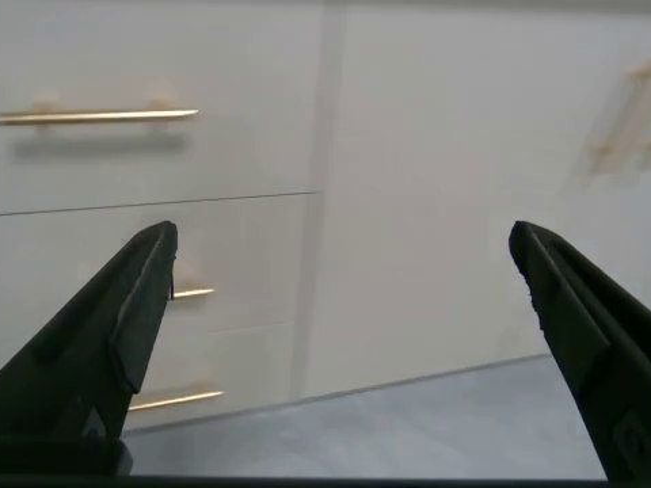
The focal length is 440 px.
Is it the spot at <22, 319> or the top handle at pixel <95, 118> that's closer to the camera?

In the depth comparison of the spot at <22, 319> and the top handle at pixel <95, 118>, the closer one is the top handle at pixel <95, 118>.

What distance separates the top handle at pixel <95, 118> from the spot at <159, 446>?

distance from the top handle at pixel <95, 118> to the spot at <159, 446> is roughly 67.3 cm

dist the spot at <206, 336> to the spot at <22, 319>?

Measured in 3D, the distance from the spot at <206, 336> to the spot at <22, 319> is 23.4 cm.

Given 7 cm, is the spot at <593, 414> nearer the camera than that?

no

